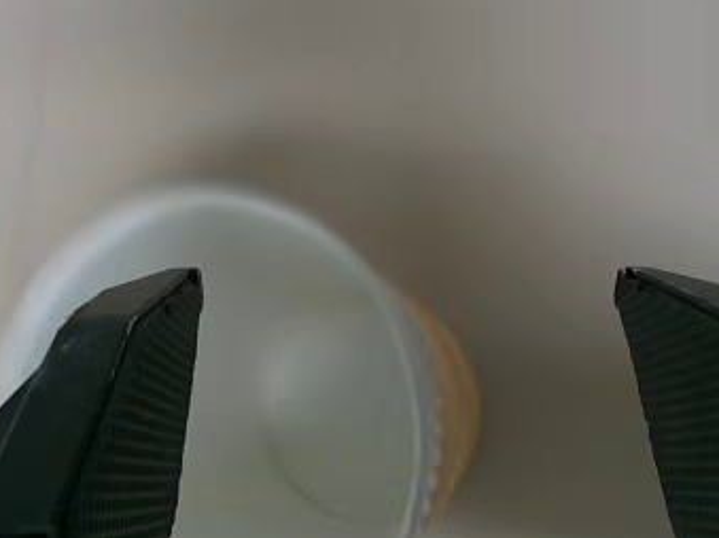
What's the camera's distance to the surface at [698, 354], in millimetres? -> Around 86 millimetres.
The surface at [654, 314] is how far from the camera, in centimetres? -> Around 9.8 centimetres.
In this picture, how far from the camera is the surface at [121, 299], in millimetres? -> Around 85 millimetres.
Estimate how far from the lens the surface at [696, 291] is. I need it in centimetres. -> Around 9.1 centimetres.
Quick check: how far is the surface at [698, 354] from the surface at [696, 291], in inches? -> Around 0.3 inches.
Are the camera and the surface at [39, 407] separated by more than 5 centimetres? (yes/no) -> Yes.
